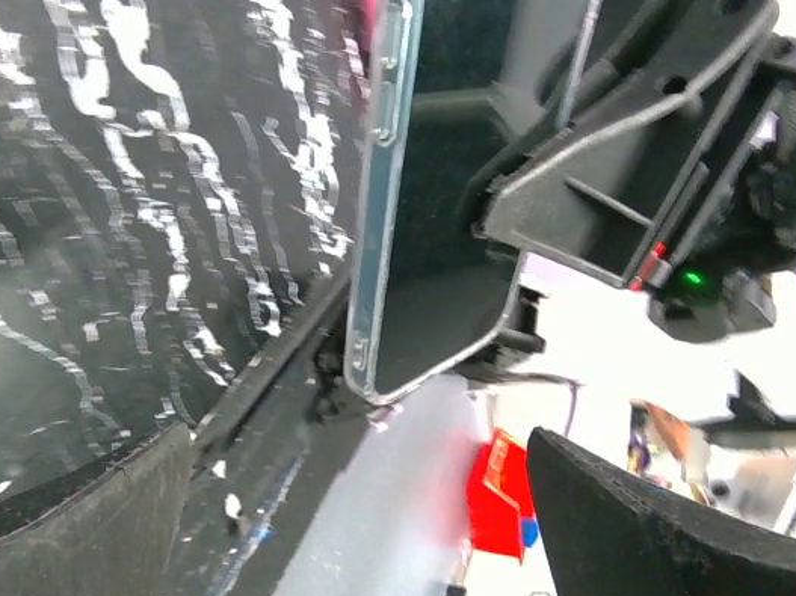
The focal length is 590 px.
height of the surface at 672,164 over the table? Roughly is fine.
Its height is 0.24 metres.
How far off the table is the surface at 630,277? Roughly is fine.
Its height is 0.23 metres.
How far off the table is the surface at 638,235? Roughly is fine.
It's 0.23 metres up.
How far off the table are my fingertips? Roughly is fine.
The drop is 0.17 metres.
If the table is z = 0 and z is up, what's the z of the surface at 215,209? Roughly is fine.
Its height is 0.00 metres.
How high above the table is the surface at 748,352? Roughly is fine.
Its height is 0.30 metres.
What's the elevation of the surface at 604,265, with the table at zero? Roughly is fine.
Its height is 0.22 metres.
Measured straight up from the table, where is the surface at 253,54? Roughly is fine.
Its height is 0.00 metres.
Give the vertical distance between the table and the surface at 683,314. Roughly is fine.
It's 0.25 metres up.
